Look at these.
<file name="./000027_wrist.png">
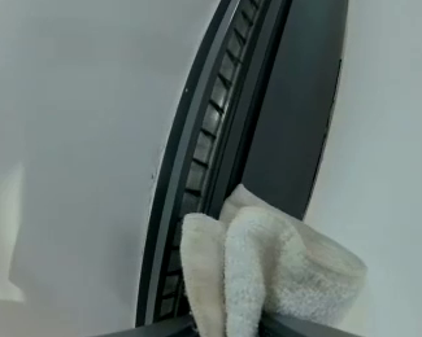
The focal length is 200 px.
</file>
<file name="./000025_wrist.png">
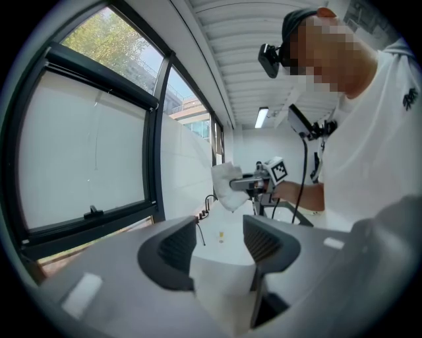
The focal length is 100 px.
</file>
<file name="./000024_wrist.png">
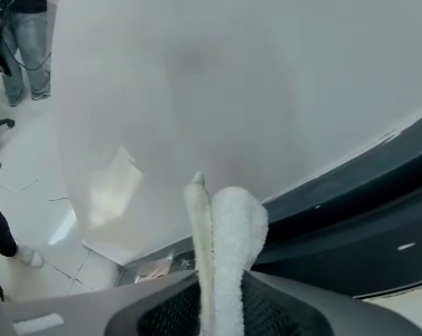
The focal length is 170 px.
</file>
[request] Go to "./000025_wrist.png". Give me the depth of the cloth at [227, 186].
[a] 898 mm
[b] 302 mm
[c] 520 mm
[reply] b
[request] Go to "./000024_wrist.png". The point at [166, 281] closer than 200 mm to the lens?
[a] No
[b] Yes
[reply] b
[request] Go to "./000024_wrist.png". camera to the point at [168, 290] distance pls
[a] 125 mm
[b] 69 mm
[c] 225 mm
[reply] b
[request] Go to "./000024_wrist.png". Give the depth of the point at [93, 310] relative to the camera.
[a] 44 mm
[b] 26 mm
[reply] a
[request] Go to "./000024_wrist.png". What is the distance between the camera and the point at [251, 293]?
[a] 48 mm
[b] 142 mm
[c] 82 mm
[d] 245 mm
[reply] c
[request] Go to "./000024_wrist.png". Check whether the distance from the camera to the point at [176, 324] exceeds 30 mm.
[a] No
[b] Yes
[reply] b
